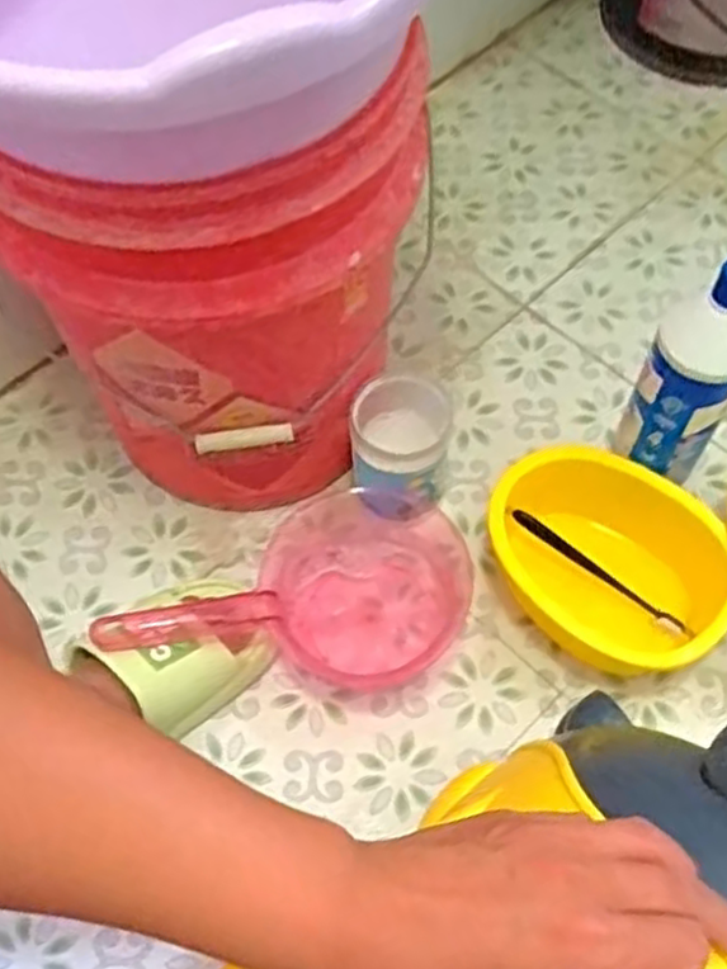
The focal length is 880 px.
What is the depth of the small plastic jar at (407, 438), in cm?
78.0
